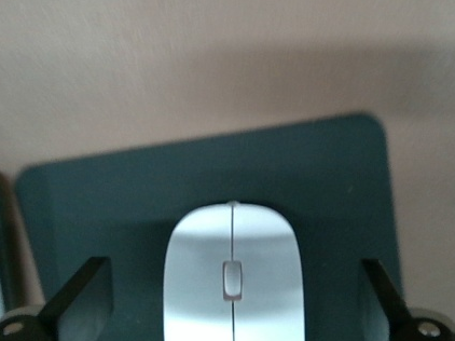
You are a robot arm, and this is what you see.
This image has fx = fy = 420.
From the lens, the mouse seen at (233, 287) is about 16.6 centimetres away.
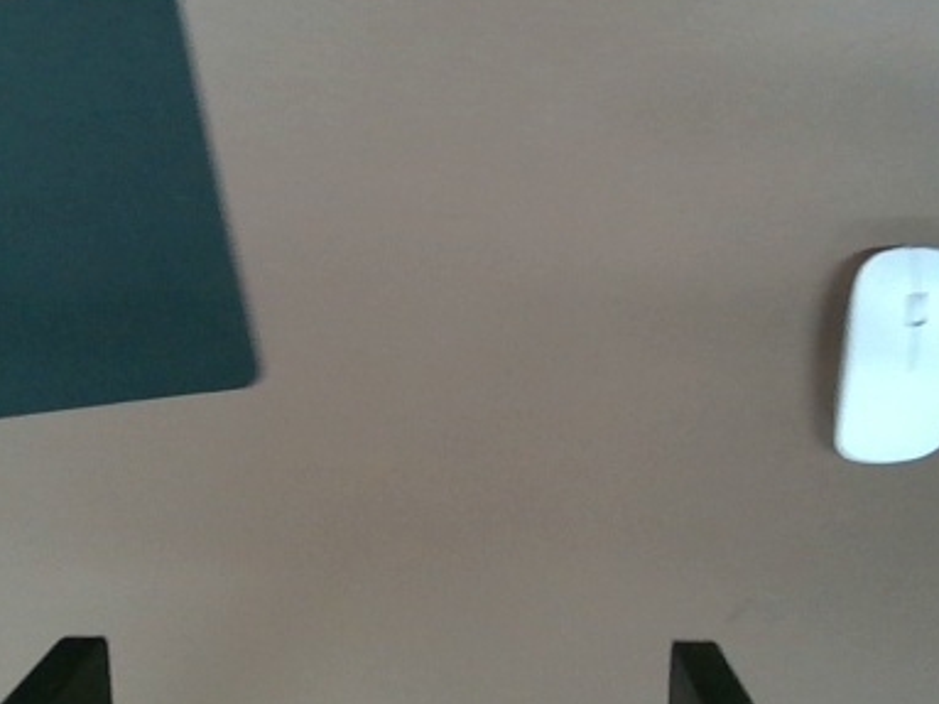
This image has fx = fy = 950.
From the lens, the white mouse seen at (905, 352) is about 45.0 centimetres away.
